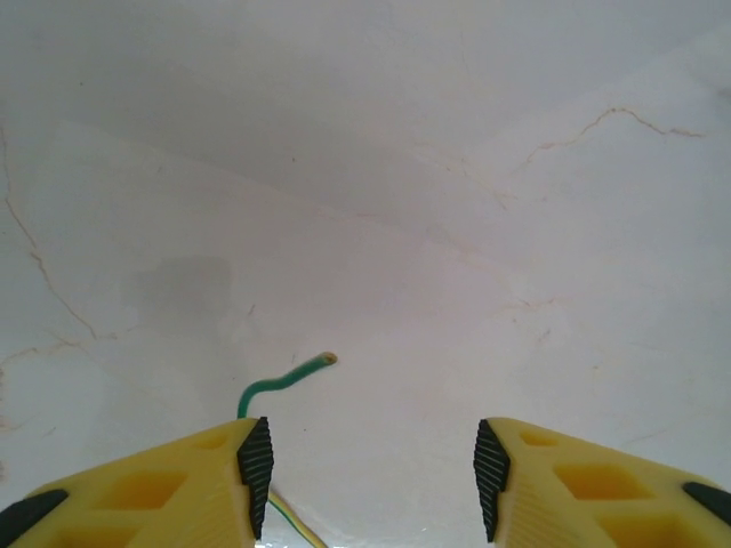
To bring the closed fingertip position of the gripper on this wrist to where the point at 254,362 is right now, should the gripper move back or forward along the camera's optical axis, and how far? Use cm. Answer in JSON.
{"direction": "forward", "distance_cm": 6.1}

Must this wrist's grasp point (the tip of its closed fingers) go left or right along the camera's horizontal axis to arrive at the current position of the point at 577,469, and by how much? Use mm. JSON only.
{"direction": "right", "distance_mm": 32}

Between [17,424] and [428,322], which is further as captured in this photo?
[428,322]

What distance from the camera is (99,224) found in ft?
0.454

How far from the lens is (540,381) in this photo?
0.201m

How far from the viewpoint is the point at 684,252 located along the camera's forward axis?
0.239 m

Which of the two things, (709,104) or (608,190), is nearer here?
(608,190)

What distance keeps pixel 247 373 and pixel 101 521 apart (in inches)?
3.74

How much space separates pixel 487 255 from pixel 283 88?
4.13 inches

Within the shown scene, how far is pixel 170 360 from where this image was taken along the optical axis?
14.5cm

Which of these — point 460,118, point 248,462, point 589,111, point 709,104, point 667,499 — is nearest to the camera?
point 667,499

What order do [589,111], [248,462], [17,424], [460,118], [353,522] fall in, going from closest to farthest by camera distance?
[248,462], [17,424], [353,522], [460,118], [589,111]

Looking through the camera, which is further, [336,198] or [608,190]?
[608,190]

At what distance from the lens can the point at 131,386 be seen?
141 mm

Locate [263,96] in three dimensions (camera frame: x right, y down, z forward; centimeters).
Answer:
(-3.6, -6.3, 15.8)

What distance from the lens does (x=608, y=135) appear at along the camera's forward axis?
220 mm

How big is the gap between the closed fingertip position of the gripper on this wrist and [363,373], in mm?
76

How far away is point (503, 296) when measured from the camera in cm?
19.4

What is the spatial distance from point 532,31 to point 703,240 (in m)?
0.149

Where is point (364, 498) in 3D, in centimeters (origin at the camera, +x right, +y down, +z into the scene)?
(-0.1, 8.5, 16.8)

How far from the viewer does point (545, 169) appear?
205 mm

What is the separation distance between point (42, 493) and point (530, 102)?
214 mm

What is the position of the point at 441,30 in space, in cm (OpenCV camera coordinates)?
(3.1, -10.2, 18.6)

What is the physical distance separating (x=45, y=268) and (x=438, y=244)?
0.135m

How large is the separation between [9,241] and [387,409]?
135 mm

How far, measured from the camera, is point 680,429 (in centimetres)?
23.5

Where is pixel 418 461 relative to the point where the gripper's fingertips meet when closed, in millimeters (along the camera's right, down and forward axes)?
(19, 40, 84)
